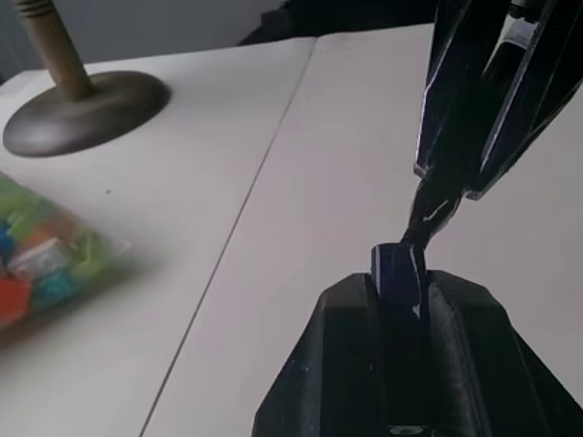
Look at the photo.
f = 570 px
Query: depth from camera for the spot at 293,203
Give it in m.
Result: It's roughly 0.348 m from the lens.
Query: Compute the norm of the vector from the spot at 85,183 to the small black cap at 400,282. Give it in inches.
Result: Close to 14.4 in.
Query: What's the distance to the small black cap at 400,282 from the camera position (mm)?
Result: Around 93 mm.
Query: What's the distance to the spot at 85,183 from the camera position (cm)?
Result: The depth is 41.8 cm.
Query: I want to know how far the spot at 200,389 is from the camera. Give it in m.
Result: It's 0.248 m away.
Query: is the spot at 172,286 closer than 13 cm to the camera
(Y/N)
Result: N
